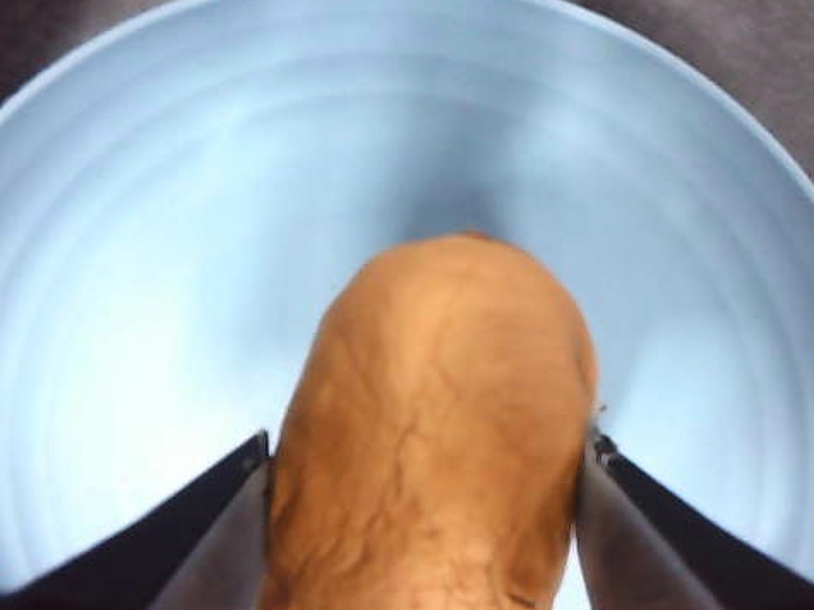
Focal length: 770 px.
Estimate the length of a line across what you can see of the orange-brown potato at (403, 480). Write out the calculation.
Physical span: about 4.6 cm
Opposite edges: (277, 457), (572, 512)
Apparent span = sqrt((572 - 277)^2 + (512 - 457)^2) = 300 px
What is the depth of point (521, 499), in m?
0.11
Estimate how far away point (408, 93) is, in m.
0.15
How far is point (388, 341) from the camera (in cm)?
11.5
